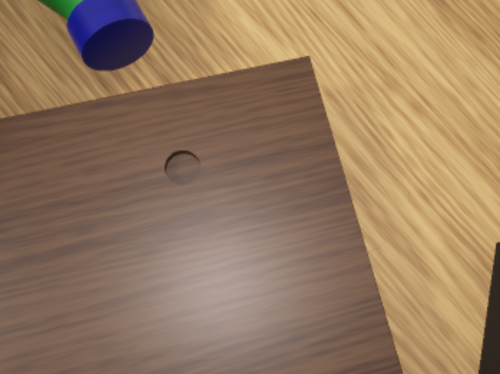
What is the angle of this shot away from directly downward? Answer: Roughly 14 deg
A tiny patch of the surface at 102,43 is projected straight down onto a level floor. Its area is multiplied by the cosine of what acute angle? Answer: Roughly 90 deg
